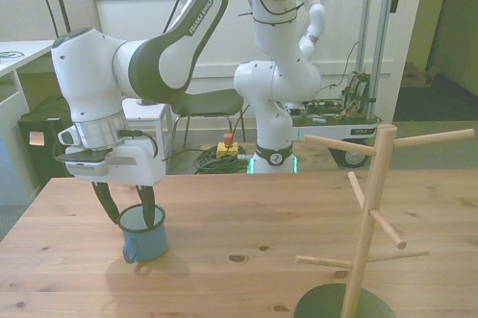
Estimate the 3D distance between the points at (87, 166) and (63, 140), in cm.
6.1
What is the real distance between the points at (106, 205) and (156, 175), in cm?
16.1
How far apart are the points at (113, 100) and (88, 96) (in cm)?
4.3
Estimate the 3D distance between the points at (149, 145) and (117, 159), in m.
0.072
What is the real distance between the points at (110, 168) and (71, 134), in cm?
8.5
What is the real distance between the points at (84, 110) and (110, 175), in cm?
12.9
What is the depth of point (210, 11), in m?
0.632
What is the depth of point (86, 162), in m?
0.695
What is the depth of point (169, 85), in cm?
58.2
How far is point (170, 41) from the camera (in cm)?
57.6
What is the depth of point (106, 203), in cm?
73.9
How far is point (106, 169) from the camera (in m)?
0.679
